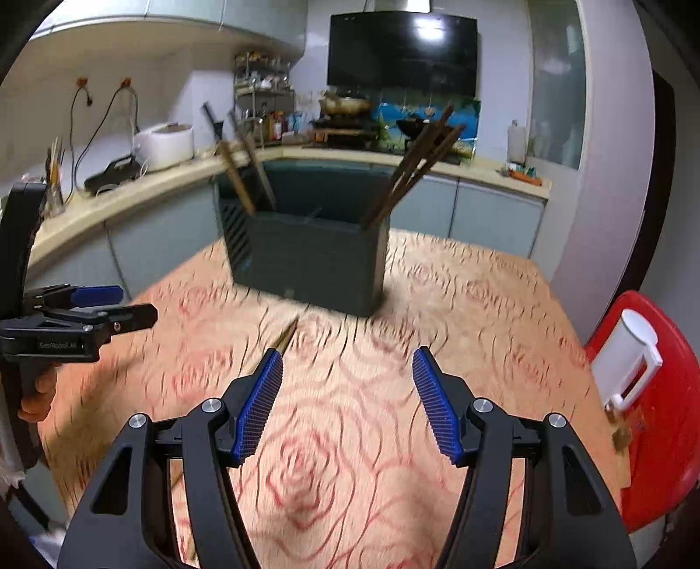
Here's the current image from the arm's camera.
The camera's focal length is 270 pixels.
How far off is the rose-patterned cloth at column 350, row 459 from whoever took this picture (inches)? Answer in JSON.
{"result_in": 6.9}

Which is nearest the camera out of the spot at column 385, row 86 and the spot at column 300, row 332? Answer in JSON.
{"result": "spot at column 300, row 332"}

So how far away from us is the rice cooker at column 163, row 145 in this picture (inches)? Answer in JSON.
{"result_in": 31.1}

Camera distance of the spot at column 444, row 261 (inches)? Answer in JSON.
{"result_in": 17.7}

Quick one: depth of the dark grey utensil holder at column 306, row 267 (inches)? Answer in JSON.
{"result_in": 11.9}

